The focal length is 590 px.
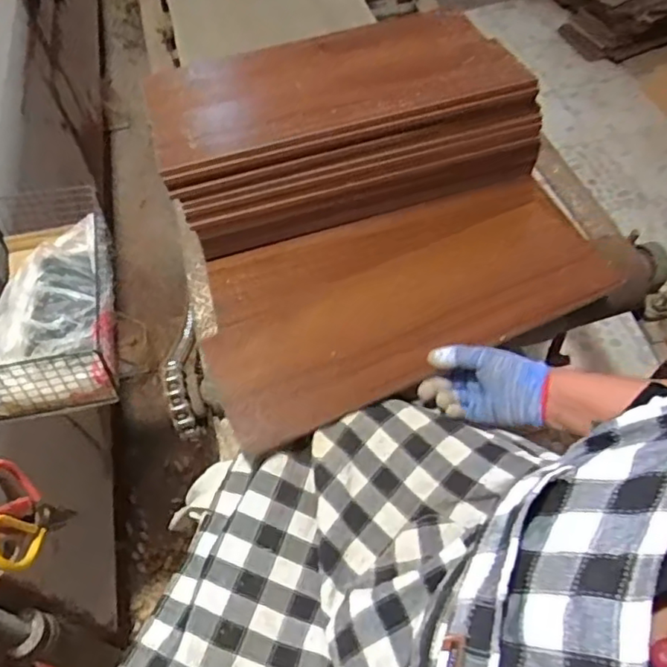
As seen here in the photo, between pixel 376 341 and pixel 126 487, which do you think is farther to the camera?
pixel 126 487

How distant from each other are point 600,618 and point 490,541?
100mm

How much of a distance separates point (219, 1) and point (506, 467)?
122.8 centimetres

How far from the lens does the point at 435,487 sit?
0.580 m

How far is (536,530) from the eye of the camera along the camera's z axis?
324 millimetres

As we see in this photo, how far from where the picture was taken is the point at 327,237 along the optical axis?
80.6cm

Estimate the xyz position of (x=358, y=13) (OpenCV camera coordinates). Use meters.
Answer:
(0.057, -0.728, 1.351)

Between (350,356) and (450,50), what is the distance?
47.0 centimetres

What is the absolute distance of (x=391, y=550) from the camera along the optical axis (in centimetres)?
56.6

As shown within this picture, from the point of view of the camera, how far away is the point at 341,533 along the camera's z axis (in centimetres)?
57.2

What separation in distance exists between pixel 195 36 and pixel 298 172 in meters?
0.802

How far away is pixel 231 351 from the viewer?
667 mm

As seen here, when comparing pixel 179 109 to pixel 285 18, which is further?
pixel 285 18

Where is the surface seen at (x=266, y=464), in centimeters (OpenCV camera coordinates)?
(-7.0, 13.7, 62.1)

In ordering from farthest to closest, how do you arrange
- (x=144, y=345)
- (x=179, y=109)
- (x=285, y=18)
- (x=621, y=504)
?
1. (x=144, y=345)
2. (x=285, y=18)
3. (x=179, y=109)
4. (x=621, y=504)

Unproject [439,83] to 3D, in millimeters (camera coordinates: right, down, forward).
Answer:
(137, -323, 766)

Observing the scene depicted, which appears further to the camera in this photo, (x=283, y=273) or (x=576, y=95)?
(x=576, y=95)

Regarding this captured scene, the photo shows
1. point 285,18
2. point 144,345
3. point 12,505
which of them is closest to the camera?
point 12,505

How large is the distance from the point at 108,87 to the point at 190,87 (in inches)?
73.66

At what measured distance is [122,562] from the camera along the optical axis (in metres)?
1.292

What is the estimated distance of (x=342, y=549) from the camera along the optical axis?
1.863 feet

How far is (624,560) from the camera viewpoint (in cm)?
26.1

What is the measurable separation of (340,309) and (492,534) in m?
0.403
